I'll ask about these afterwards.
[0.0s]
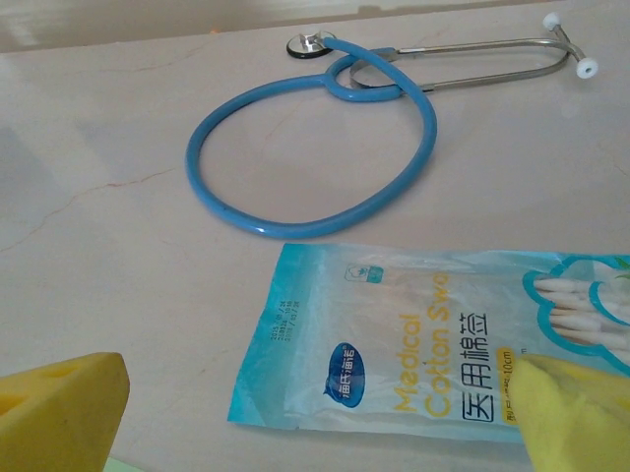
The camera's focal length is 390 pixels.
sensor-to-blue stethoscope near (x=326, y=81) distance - 0.300 metres.
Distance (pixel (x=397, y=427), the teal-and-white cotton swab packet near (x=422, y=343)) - 0.032 metres.
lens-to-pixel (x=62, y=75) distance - 0.402 metres.
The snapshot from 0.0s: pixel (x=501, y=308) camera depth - 0.154 metres.
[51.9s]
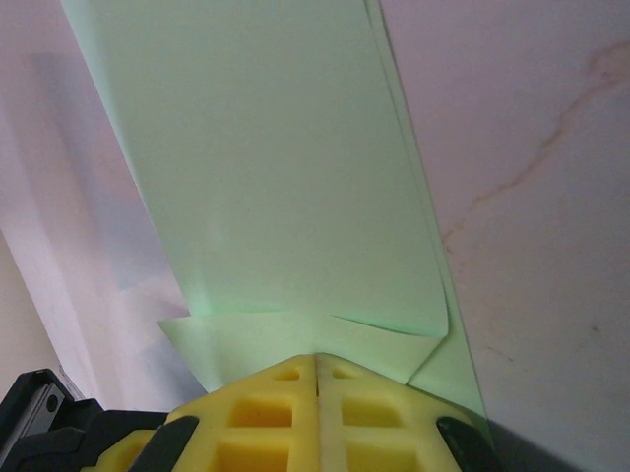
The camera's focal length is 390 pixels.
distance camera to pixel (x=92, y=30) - 0.121 metres.
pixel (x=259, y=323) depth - 0.106 metres.
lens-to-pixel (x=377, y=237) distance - 0.068 metres.
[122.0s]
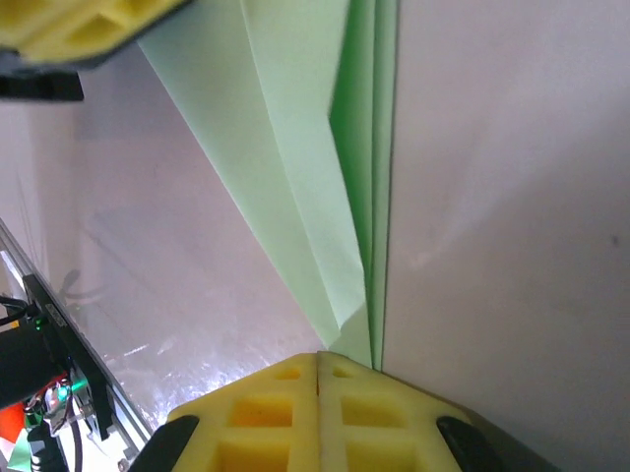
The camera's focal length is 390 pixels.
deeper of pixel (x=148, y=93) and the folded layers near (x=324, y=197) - Pixel (x=148, y=93).
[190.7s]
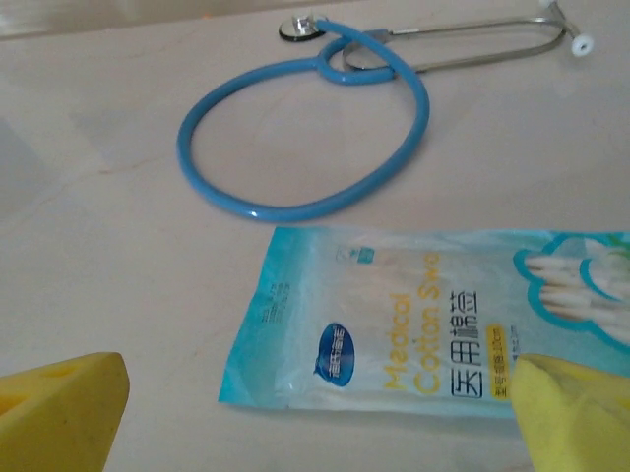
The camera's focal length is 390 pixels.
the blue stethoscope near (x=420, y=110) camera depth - 0.236 metres.
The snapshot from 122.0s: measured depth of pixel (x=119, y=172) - 0.157 metres.
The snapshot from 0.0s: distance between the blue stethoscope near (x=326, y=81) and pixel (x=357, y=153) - 0.087 metres.
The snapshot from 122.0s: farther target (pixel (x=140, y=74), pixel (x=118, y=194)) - Pixel (x=118, y=194).
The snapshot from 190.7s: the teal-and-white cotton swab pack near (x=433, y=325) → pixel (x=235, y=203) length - 0.125 metres.
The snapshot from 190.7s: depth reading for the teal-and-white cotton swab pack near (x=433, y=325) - 0.147 metres.
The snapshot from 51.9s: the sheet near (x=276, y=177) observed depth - 0.081 metres.
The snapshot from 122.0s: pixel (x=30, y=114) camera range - 0.240 metres.
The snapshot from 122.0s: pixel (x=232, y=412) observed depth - 0.069 metres.
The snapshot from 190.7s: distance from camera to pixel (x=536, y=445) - 0.084 metres.
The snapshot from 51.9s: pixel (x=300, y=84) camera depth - 0.068 metres.
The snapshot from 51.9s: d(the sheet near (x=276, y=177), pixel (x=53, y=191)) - 0.217 metres.
